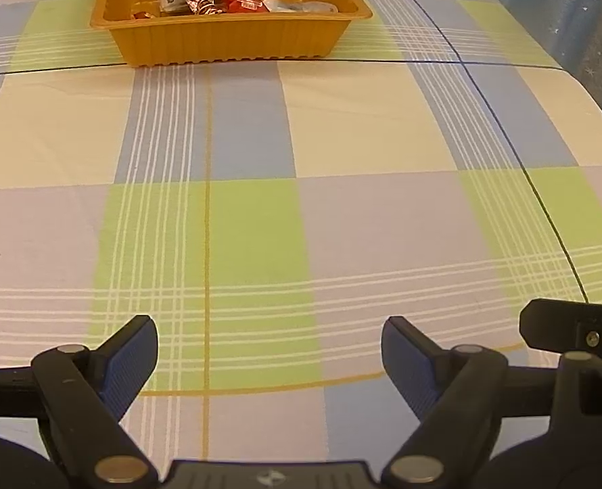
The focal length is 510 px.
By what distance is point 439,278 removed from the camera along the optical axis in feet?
1.189

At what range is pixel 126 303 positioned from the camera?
322 millimetres

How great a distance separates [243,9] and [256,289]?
33.4 cm

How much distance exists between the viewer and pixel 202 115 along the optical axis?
444 mm

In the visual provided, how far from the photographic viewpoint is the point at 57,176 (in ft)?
1.251

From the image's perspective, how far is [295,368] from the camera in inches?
12.19

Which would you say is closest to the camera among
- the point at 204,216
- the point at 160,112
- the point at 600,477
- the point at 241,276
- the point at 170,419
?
the point at 600,477

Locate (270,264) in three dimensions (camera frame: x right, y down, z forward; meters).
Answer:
(-0.022, 0.014, 0.355)

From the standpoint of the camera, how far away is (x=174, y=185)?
1.278 ft

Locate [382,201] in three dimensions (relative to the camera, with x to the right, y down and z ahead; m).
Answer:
(0.066, -0.034, 0.402)

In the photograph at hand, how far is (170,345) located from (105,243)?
96 millimetres

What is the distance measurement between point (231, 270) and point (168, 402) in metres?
0.104

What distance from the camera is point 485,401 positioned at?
3.19 inches

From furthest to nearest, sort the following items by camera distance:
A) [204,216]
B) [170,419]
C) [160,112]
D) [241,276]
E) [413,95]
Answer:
1. [413,95]
2. [160,112]
3. [204,216]
4. [241,276]
5. [170,419]

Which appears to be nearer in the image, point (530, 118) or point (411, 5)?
point (530, 118)

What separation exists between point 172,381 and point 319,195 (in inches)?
7.39

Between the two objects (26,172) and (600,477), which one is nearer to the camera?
(600,477)

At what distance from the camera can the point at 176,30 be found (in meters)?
0.436

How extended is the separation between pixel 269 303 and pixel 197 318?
4.9 cm

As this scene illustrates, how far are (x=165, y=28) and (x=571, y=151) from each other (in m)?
0.429

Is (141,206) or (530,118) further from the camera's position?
(530,118)

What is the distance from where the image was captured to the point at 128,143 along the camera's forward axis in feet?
1.353

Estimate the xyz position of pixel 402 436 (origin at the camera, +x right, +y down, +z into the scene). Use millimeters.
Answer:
(63, 118, 289)
